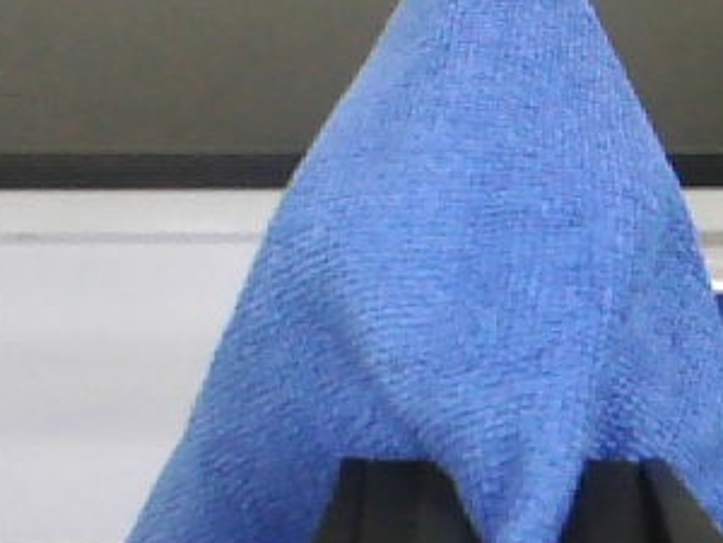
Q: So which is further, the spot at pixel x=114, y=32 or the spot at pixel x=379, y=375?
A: the spot at pixel x=114, y=32
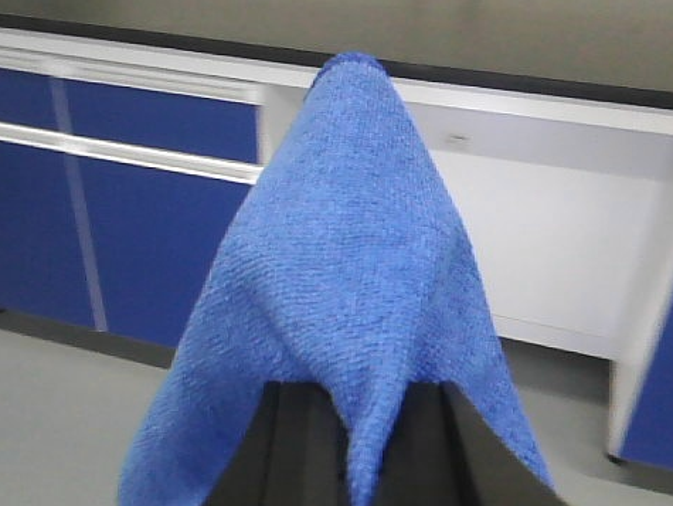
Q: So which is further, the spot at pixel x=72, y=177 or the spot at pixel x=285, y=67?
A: the spot at pixel x=72, y=177
